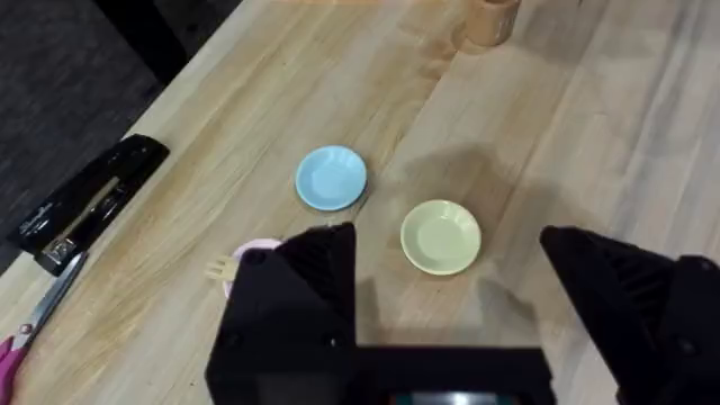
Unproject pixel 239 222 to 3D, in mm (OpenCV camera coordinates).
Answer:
(-131, 17, 455)

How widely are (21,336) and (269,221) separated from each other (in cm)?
27.6

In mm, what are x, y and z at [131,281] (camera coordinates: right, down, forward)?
(-243, 81, 441)

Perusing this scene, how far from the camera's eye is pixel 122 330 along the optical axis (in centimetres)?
42.1

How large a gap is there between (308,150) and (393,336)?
0.756ft

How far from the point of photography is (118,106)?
1.669m

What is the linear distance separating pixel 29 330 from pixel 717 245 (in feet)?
2.259

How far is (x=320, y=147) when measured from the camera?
0.482 m

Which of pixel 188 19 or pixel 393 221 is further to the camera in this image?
pixel 188 19

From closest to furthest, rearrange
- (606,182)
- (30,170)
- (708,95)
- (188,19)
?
(606,182)
(708,95)
(30,170)
(188,19)

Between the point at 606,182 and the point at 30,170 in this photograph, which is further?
the point at 30,170

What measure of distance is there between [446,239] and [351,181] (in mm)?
120

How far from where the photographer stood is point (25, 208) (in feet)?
4.997

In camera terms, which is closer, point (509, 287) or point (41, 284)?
point (509, 287)

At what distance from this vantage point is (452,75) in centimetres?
50.1

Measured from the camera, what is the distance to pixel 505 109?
475 mm

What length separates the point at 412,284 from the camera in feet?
1.338

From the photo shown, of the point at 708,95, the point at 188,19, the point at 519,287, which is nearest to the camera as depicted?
the point at 519,287

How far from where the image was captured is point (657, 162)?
431 millimetres

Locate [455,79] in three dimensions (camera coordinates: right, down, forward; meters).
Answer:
(0.120, -0.155, 0.500)

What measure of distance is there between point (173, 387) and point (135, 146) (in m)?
0.267

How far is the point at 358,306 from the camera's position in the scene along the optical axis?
0.405 m

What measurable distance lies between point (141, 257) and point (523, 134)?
446 mm
